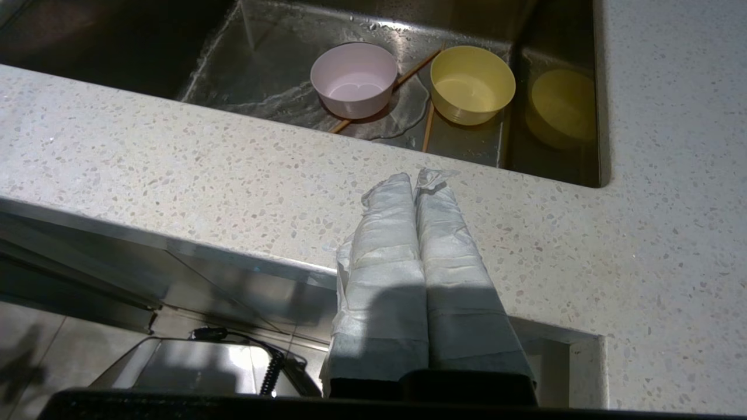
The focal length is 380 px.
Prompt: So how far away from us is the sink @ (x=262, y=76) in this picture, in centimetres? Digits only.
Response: 56.5

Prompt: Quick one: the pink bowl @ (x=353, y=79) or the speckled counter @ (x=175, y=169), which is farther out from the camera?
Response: pink bowl

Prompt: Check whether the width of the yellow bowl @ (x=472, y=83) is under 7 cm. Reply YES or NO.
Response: NO.

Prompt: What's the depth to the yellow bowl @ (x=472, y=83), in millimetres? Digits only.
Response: 557

